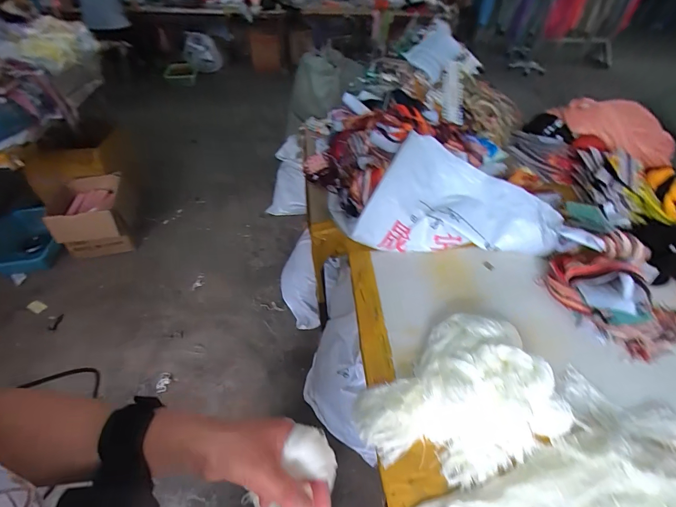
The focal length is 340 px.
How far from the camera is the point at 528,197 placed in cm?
91.0

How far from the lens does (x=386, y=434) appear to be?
0.578 metres

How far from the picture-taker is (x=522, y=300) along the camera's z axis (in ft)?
2.853

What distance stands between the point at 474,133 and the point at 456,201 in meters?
0.519

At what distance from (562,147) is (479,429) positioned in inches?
44.33

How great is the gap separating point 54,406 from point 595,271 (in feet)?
3.115

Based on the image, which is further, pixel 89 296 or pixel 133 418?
pixel 89 296

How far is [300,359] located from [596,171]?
1.220 metres

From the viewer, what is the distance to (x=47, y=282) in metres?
1.713

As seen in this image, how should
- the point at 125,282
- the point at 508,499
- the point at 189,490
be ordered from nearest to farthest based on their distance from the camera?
the point at 508,499, the point at 189,490, the point at 125,282

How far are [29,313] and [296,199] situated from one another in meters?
1.382

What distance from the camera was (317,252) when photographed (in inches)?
41.54

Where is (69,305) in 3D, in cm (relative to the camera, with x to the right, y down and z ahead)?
(-124.4, 24.4, 158.8)

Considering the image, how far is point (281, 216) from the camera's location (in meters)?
2.074

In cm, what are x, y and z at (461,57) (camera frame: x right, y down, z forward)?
(48.5, -76.6, 136.1)

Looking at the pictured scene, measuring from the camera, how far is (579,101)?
1.241 meters

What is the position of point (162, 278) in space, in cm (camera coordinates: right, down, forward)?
(-88.4, 12.4, 172.5)

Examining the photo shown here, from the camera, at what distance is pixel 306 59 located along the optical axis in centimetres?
195.0

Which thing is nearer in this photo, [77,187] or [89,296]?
[89,296]

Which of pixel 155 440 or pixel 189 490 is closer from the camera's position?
pixel 155 440

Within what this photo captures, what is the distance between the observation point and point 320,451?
30.2cm

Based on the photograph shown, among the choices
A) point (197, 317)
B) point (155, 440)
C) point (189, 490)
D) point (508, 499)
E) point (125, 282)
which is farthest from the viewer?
point (125, 282)

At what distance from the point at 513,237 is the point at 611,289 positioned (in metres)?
0.241
